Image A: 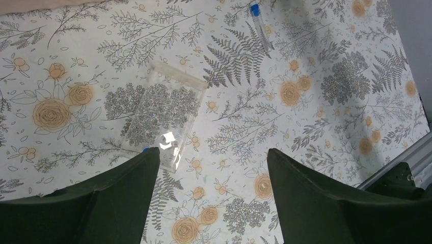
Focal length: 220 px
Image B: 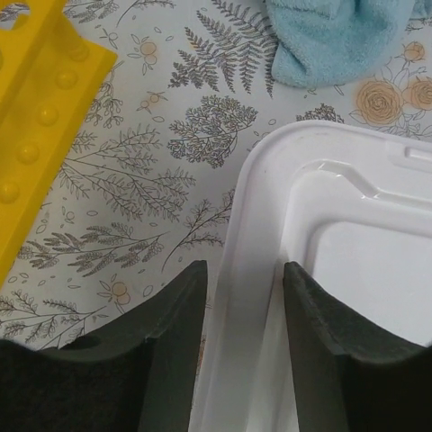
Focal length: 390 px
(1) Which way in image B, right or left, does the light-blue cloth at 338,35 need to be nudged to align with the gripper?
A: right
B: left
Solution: B
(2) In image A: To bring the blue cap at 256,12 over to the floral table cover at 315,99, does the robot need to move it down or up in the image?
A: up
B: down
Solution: B
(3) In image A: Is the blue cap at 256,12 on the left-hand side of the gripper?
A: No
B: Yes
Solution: A
